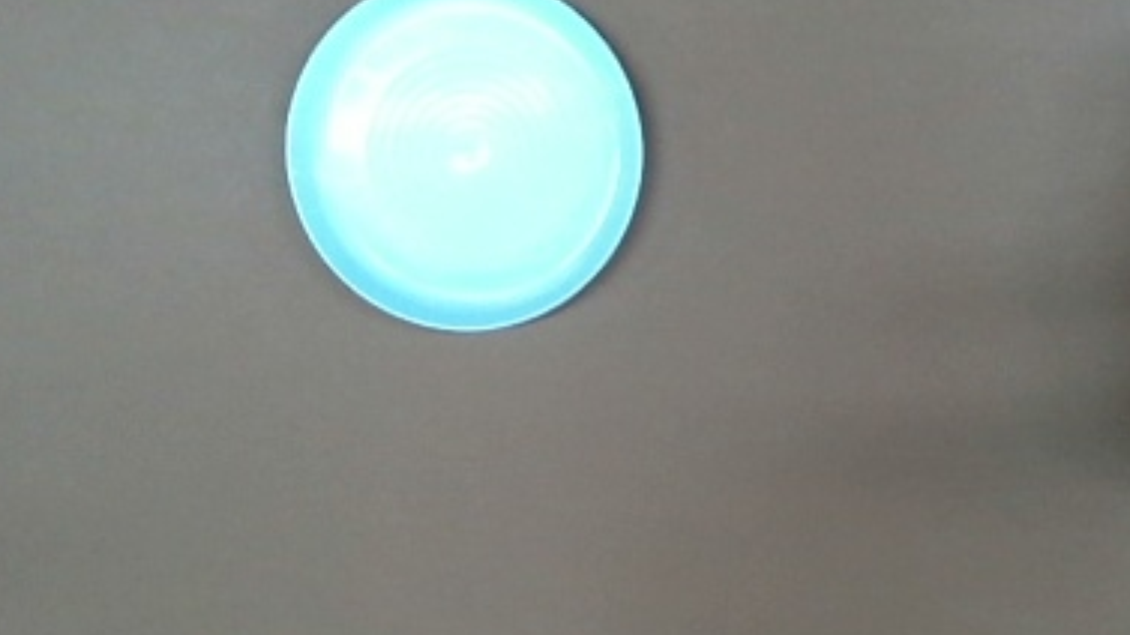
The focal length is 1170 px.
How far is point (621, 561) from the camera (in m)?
0.643
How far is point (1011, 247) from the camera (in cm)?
62.4
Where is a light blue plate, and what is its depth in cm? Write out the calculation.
Position in the image: (463, 121)
Edges: (296, 207), (632, 95)
Apparent size = sqrt((632 - 296)**2 + (207 - 95)**2) = 354 px
Physical size ~ 18.4 cm
Depth = focal length * physical size / apparent size = 1170 * 18.4 / 354 = 60.8 cm
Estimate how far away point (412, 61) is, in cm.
60.5
